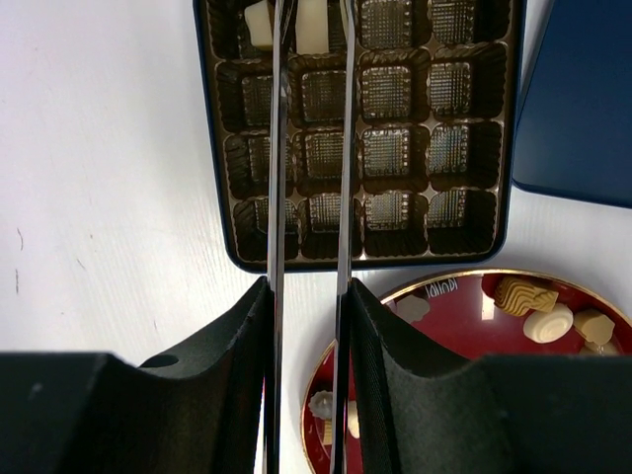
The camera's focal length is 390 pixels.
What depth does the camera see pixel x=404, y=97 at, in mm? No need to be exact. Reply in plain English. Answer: Pixel x=404, y=97 appears at a camera distance of 271 millimetres.
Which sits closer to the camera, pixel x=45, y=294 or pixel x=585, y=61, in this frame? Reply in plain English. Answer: Of the two, pixel x=45, y=294 and pixel x=585, y=61, the one nearest the camera is pixel x=585, y=61.
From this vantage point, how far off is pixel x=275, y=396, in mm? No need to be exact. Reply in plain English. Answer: From the lens, pixel x=275, y=396 is about 125 millimetres away.
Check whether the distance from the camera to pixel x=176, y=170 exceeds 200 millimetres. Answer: yes
